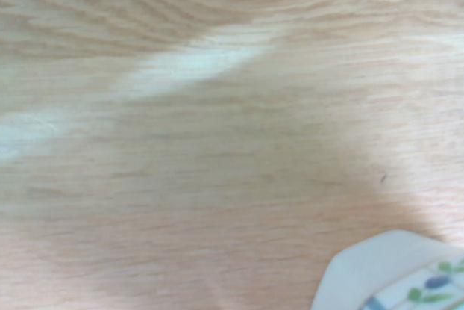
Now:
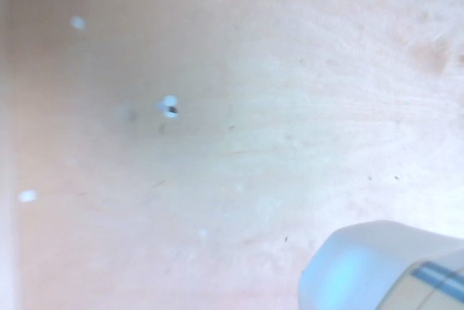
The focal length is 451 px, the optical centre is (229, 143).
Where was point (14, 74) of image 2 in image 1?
out of view
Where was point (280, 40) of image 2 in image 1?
out of view
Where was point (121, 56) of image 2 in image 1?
out of view
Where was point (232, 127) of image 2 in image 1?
out of view
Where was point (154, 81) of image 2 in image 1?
out of view
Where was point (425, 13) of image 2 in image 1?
out of view
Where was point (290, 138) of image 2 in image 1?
out of view
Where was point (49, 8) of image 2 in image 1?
out of view
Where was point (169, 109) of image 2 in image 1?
out of view
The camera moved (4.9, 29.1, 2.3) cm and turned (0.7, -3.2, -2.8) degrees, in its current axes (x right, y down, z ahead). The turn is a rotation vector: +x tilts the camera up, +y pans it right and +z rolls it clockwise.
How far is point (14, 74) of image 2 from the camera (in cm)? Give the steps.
Same point in image 1: out of view, so can't triangulate
Depth by eye ~ 32.2 cm
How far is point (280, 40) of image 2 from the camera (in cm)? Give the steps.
Same point in image 1: out of view, so can't triangulate
Depth by eye ~ 33.3 cm
